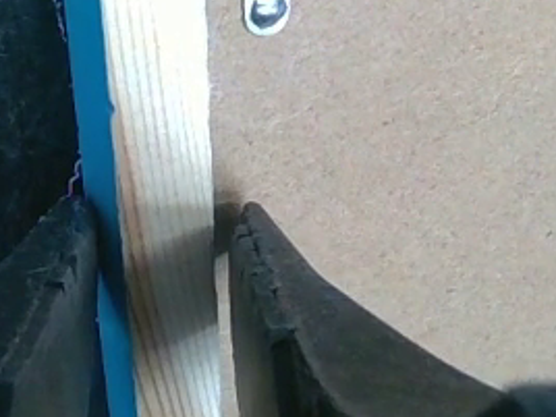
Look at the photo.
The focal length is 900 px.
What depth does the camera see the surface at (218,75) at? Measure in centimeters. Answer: 13.9 cm
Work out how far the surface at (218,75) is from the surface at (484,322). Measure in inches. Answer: 3.6 in
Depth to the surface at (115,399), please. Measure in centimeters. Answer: 16.1 cm
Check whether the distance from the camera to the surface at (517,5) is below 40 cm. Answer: yes
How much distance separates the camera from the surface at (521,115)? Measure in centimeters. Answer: 17.2 cm
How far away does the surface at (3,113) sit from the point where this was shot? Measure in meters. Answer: 0.133 m
